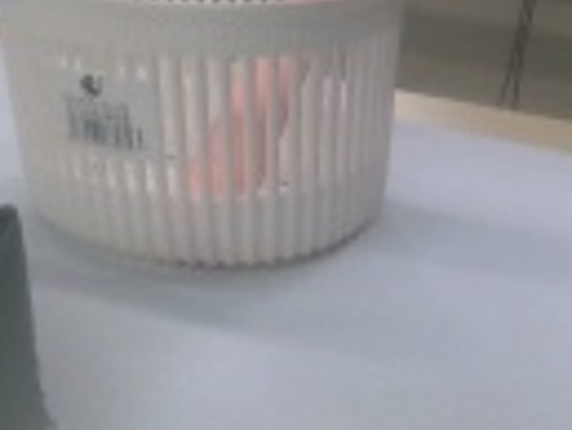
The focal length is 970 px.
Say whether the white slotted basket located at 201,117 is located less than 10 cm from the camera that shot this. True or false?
False.

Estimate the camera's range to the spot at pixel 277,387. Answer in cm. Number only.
29.1

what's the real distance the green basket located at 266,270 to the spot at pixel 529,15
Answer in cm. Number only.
Can't see any green basket.

